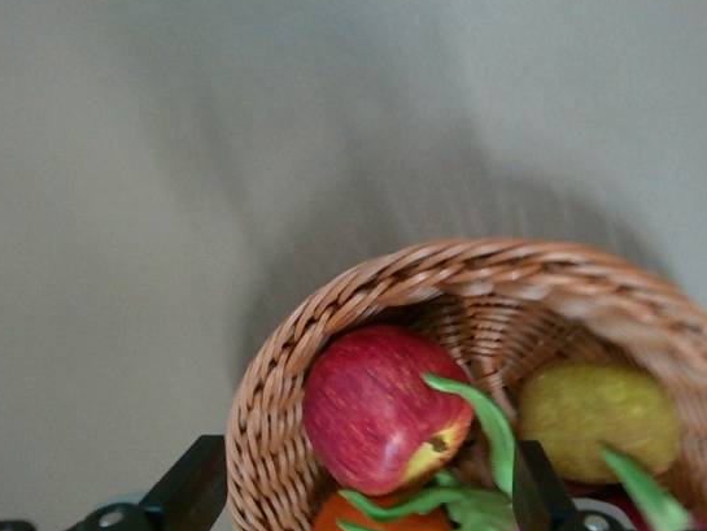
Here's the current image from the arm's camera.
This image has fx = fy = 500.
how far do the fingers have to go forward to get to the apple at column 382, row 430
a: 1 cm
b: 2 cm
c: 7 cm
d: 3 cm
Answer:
d: 3 cm
